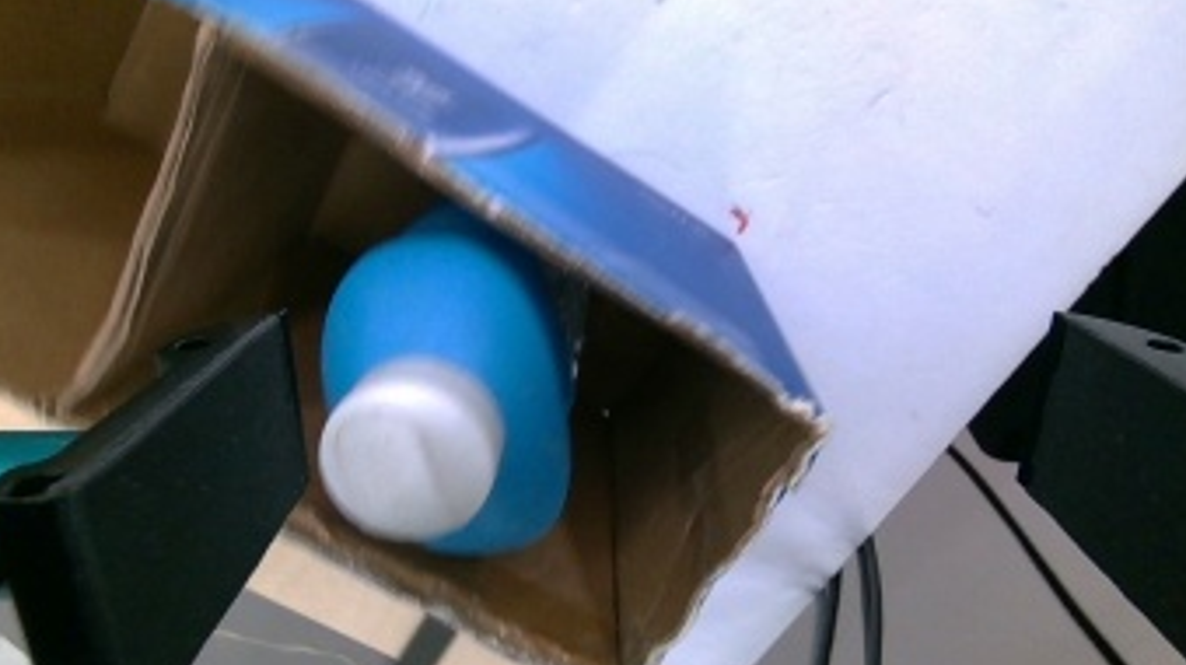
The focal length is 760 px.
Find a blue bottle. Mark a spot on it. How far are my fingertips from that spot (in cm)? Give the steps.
Where the fingertips would meet: at (659, 372), depth ≈ 11.4 cm
Blue bottle: at (456, 383), depth ≈ 14.2 cm
Ahead = object depth - fingertip depth = 14.2 - 11.4 = 2.8 cm
Right of the fingertips ≈ -3.5 cm
Down from the fingertips ≈ 0.4 cm
Total distance = sqrt(ahead^2 + right^2 + down^2) = sqrt(2.8^2 + (-3.5)^2 + 0.4^2) = 4.5 cm
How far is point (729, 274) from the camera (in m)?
0.249
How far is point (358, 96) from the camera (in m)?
0.148
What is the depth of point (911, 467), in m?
0.361
